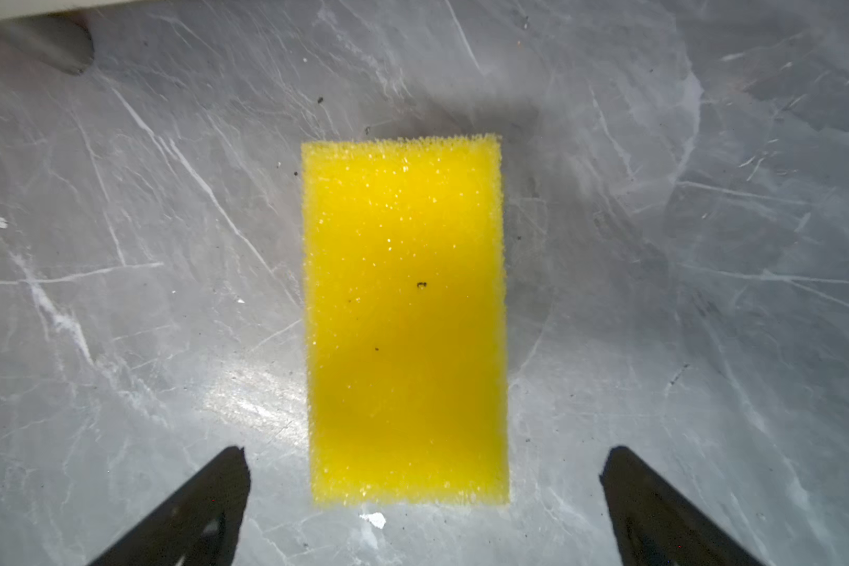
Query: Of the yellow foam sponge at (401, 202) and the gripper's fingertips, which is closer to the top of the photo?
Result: The yellow foam sponge at (401, 202)
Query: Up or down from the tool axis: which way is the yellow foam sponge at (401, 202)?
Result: Up
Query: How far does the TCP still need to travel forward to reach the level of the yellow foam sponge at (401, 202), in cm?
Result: 5.4 centimetres
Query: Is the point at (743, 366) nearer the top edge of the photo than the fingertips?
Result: Yes
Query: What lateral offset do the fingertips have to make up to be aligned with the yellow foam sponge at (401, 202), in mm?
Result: Left by 11 millimetres
